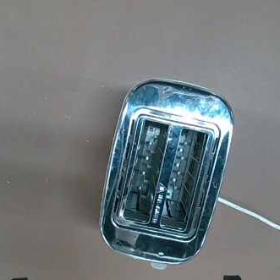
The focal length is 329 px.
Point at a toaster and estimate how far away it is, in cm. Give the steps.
Location: (167, 170)
Endpoints: (144, 260), (185, 83)
Span in pixels = sqrt((185 - 144)**2 + (260 - 83)**2) = 182 px
Actual span ~ 24.7 cm
Depth = focal length * actual span / span in pixels = 329 * 24.7 / 182 = 44.6 cm
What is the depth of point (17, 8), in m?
0.578
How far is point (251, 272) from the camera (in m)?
0.646
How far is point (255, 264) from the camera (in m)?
0.643
